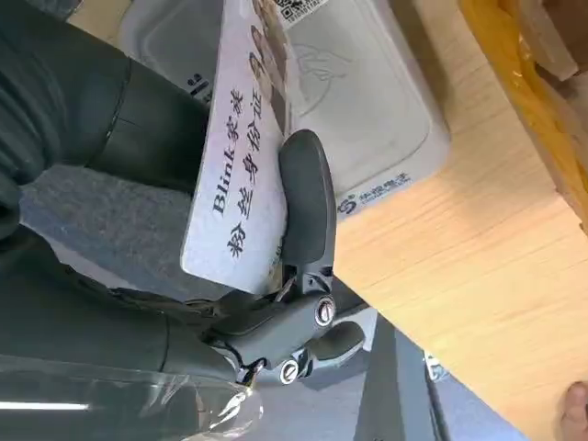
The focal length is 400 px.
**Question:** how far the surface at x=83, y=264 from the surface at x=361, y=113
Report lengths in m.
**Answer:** roughly 1.54 metres

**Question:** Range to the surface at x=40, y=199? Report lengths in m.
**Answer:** roughly 1.26 metres

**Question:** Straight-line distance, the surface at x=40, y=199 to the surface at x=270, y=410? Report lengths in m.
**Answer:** roughly 1.56 metres

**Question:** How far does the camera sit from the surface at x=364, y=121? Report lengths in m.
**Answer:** roughly 0.16 metres

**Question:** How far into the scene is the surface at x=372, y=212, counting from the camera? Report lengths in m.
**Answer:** roughly 0.22 metres

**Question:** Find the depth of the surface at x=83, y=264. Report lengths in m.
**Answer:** roughly 1.46 metres

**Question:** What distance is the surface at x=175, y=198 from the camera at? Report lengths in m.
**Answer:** roughly 1.25 metres

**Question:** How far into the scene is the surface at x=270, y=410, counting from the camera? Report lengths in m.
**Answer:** roughly 2.14 metres

